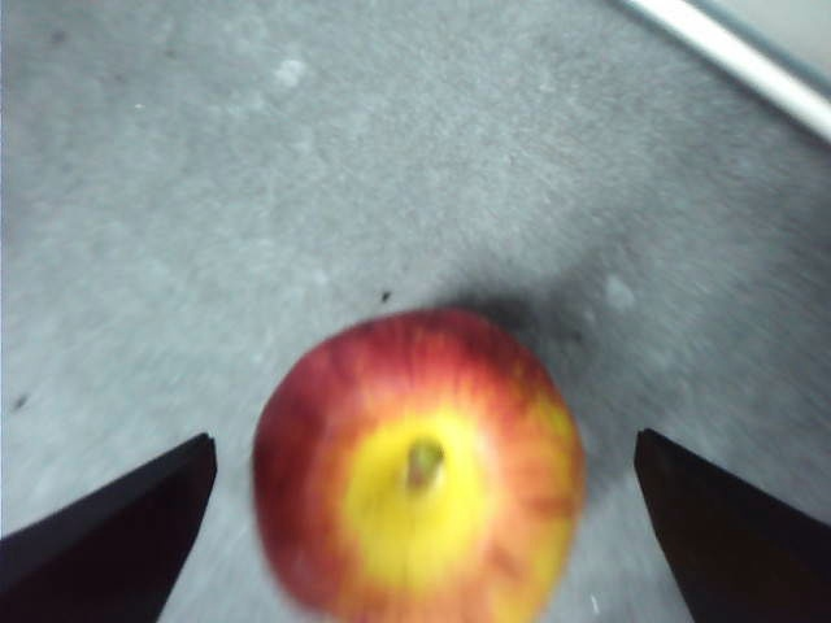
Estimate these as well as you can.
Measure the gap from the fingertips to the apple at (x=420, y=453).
1.1 cm
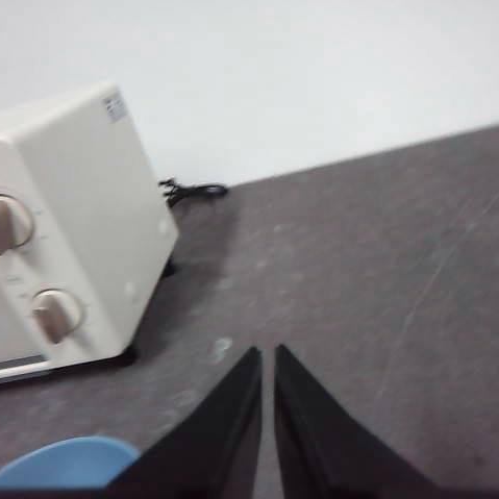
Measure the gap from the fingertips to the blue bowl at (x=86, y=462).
18.3 cm
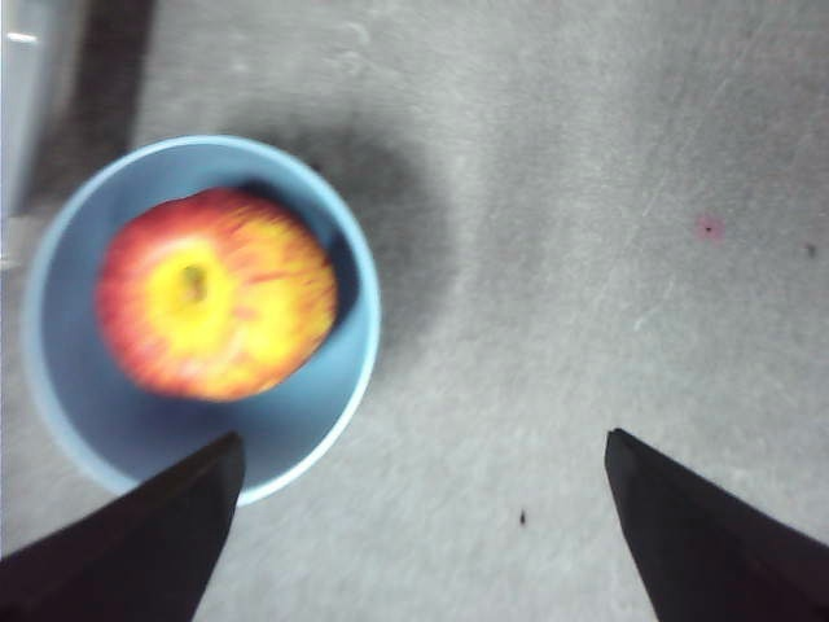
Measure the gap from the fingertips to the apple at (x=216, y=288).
9.6 cm
